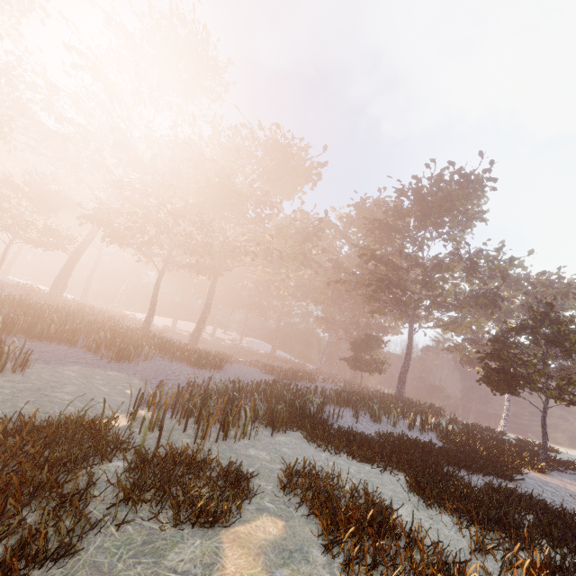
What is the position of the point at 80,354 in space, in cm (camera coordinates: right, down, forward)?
(-1268, 404, 1761)

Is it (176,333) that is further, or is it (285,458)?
(176,333)

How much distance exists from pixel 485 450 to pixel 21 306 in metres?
30.3

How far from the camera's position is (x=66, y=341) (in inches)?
750

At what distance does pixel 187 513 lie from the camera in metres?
4.76

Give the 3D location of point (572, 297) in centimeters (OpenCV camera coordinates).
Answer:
(3196, 106, 3231)

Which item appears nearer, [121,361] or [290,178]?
[121,361]

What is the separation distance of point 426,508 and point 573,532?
3.54 m

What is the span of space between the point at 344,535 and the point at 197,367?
70.0ft

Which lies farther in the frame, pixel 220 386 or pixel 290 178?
pixel 290 178

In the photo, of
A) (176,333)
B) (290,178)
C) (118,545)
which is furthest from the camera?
(176,333)

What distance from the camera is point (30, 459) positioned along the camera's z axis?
545 cm

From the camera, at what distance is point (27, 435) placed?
5867 millimetres

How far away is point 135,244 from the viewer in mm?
31438

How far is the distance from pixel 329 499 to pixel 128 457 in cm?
447

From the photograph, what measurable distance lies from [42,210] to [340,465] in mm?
43020

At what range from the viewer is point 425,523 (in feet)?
20.9

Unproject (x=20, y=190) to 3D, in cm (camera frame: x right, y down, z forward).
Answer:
(-2853, -1040, 3069)

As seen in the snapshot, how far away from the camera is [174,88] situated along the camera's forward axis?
38281 mm

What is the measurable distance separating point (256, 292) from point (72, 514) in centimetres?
5988

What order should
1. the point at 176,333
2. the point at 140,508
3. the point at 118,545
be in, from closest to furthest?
the point at 118,545
the point at 140,508
the point at 176,333

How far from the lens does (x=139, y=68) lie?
39.0m

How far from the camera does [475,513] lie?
23.9ft
